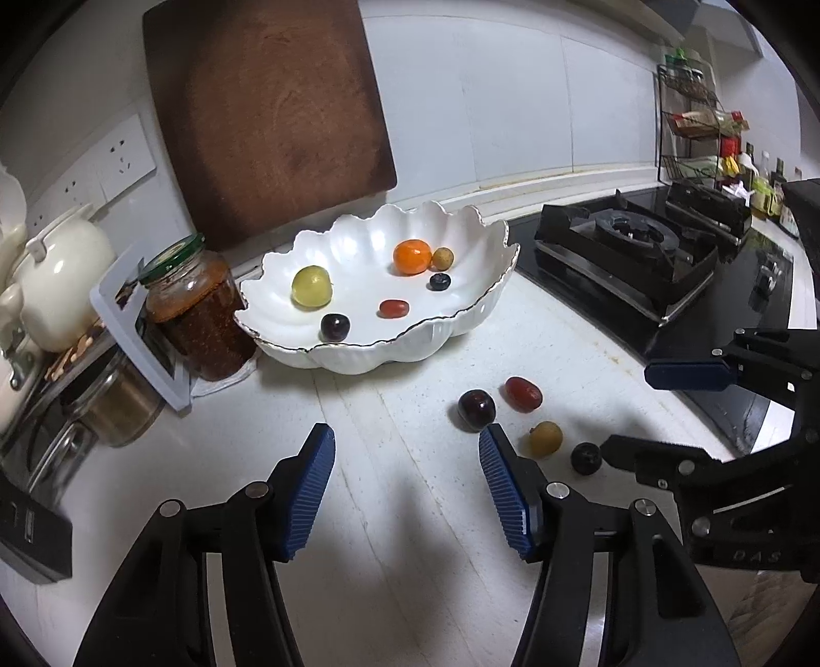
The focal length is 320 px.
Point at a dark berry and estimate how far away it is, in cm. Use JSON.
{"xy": [586, 457], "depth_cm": 16.7}
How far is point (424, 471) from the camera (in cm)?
19.9
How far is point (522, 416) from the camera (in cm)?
21.4
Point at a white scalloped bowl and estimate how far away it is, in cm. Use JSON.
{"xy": [476, 317], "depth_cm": 23.6}
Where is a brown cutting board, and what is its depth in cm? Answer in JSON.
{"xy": [266, 112], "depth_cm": 26.0}
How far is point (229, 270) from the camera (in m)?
0.28
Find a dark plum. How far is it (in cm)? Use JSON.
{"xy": [476, 407], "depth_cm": 20.3}
